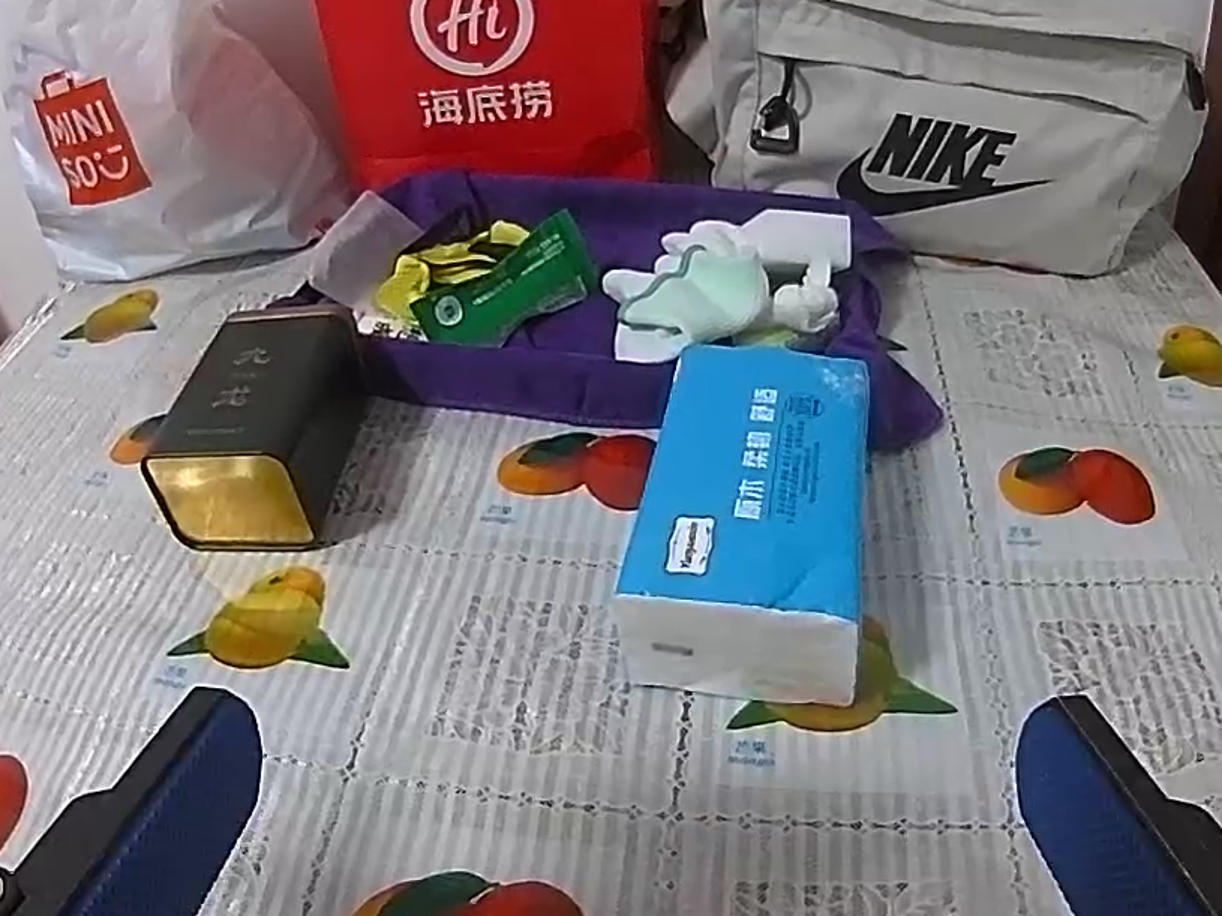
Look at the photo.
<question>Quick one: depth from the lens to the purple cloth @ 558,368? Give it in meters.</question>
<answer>0.462 meters</answer>
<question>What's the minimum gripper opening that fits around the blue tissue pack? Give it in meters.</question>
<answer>0.084 meters</answer>
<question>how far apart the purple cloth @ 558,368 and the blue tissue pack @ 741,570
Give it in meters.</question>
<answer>0.180 meters</answer>
